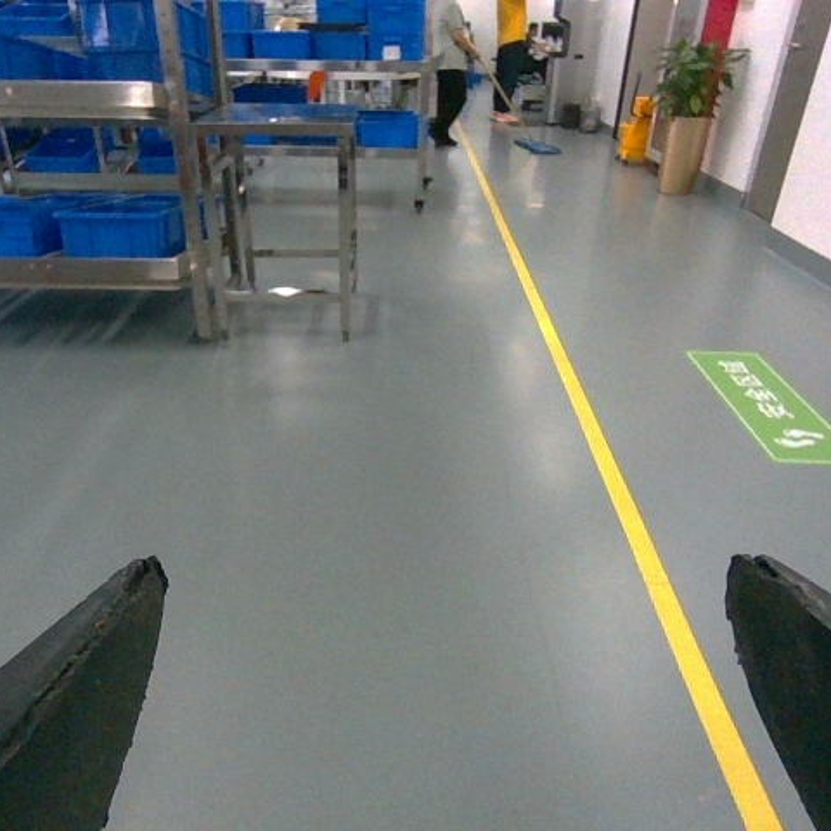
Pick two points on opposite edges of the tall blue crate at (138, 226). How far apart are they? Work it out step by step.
Real size ~ 39.7 cm
Endpoints: (61, 226), (182, 226)
Apparent size = 182 - 61 = 121 px
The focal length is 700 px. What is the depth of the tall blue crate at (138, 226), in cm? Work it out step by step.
Distance from the camera = focal length * real size / apparent size = 700 * 39.7 / 121 = 229.7 cm
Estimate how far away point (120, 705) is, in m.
0.09
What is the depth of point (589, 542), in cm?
165.2
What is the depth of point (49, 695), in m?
0.07
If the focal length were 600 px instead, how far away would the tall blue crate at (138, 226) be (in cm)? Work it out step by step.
Distance from the camera = focal length * real size / apparent size = 600 * 39.7 / 121 = 196.9 cm
